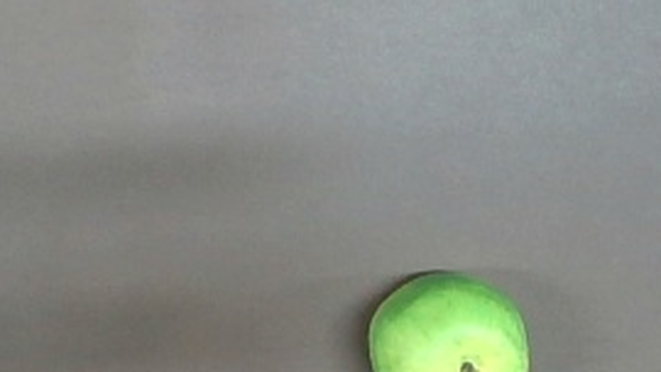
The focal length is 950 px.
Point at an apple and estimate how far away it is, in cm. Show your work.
Pixel: (446, 338)
Edge pixels: (370, 351), (527, 351)
Size in pixels = 527 - 370 = 157 px
True size ~ 7.6 cm
Depth = focal length * true size / size in pixels = 950 * 7.6 / 157 = 46.0 cm
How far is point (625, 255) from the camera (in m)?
0.506
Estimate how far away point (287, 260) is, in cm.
51.6
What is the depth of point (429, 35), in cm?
49.7
